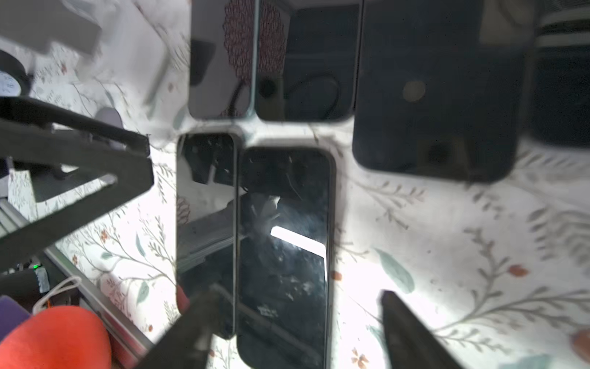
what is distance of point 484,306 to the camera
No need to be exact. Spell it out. five inches
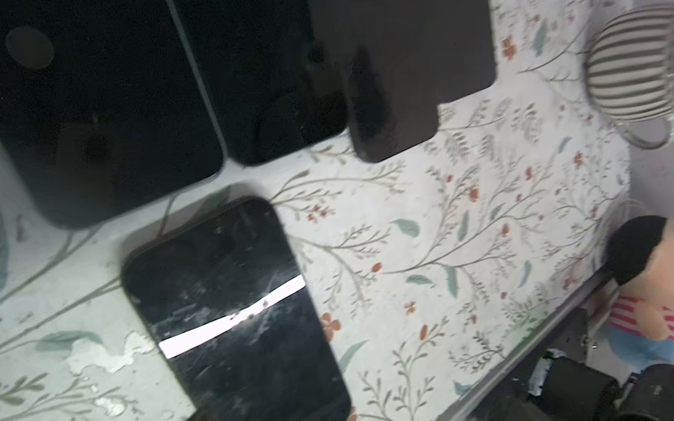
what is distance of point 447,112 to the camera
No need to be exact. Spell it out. ten inches
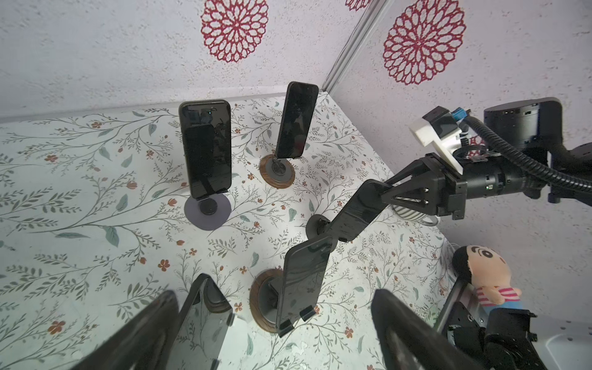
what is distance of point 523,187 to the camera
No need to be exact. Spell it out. eleven inches
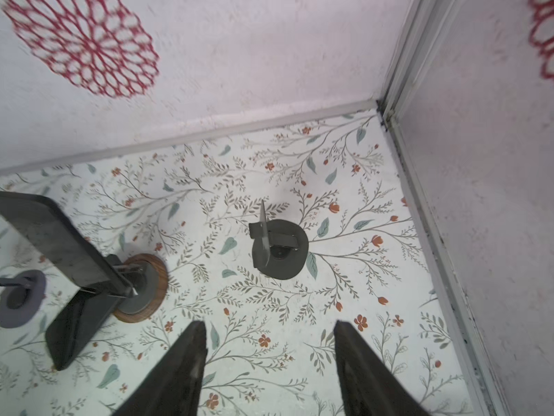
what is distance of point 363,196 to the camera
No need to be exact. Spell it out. fourteen inches
